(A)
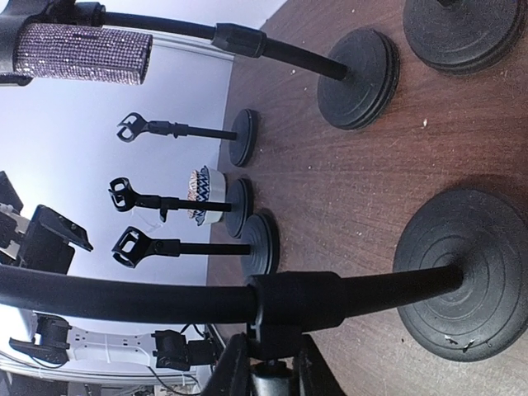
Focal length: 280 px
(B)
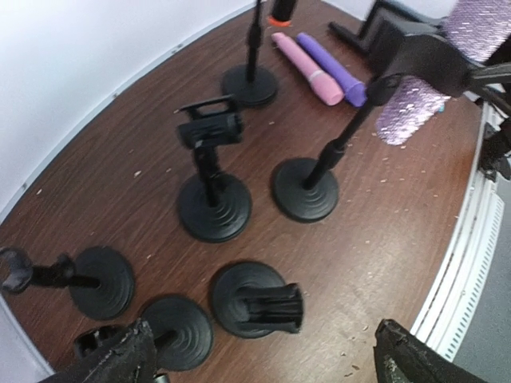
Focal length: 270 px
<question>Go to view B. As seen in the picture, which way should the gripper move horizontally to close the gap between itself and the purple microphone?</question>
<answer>right</answer>
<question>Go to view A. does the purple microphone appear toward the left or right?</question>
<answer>left</answer>
